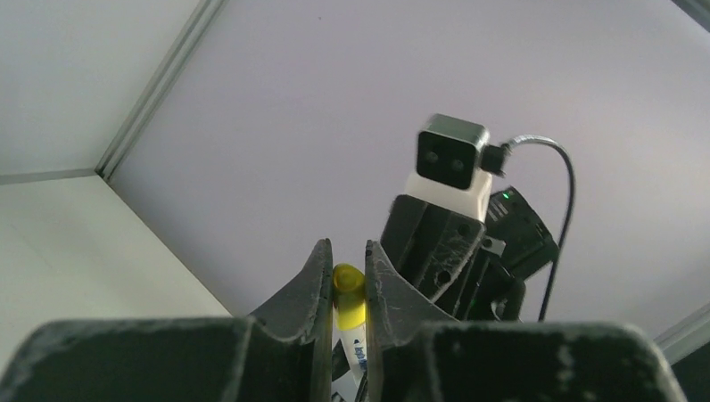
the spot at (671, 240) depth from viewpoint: 63 cm
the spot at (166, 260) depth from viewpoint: 79 cm
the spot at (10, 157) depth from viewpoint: 66 cm
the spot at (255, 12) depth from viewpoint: 75 cm
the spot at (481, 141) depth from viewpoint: 24 cm
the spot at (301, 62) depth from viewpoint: 74 cm
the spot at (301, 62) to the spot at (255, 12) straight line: 14 cm
